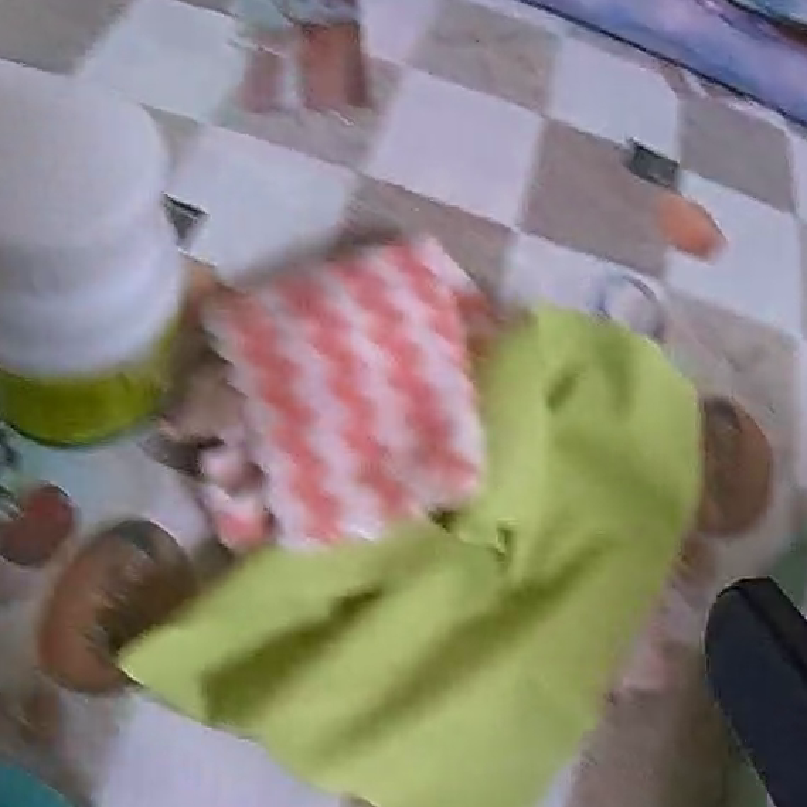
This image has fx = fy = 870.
The width across the pink-and-white zigzag cloth at [351, 382] works out to 3 inches.
Of the pair the white-capped green bottle and the lime green cloth at [450, 609], the one farther out is the lime green cloth.
